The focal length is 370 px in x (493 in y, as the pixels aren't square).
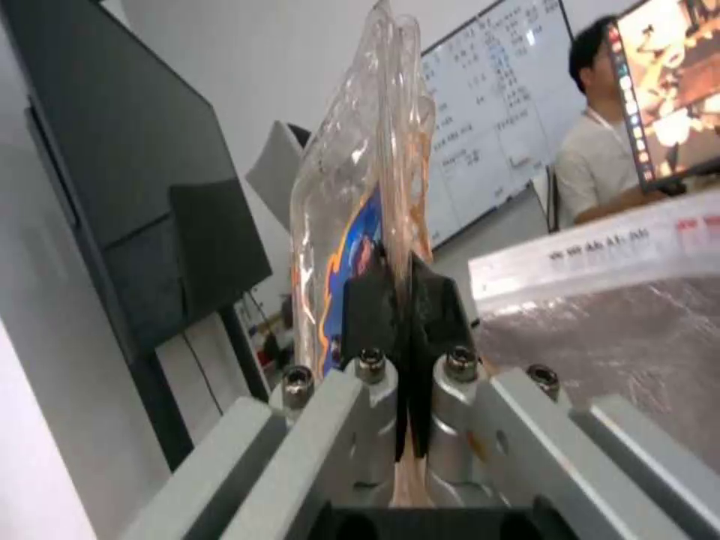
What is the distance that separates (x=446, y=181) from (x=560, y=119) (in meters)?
0.861

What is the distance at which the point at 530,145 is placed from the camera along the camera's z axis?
2540mm

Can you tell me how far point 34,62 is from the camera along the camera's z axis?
0.554 meters

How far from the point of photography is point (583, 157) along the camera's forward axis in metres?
1.615

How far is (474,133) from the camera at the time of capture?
251.0 cm

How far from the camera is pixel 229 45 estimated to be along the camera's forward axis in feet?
8.123

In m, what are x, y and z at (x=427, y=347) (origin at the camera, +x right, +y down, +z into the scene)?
(0.018, 0.016, 0.099)

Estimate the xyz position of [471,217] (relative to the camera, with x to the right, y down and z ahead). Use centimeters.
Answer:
(77.9, -26.8, 255.7)

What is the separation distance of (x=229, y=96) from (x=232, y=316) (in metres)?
1.623

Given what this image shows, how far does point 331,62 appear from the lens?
2.378 metres

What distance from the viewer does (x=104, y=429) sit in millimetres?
708

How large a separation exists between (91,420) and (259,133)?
1.971 m

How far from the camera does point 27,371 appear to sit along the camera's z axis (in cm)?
60.8

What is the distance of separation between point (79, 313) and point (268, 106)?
187.3 cm

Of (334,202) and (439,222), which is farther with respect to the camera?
(439,222)

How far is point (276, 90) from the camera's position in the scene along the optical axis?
2.389 meters

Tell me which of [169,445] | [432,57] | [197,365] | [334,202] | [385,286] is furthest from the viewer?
[432,57]

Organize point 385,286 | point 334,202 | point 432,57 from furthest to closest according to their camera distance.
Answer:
point 432,57, point 334,202, point 385,286

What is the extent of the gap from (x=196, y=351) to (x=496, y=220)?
2242mm

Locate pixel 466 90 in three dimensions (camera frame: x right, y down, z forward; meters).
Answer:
(0.714, -0.899, 2.452)

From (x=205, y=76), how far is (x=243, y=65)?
299mm

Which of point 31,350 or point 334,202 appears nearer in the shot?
point 334,202
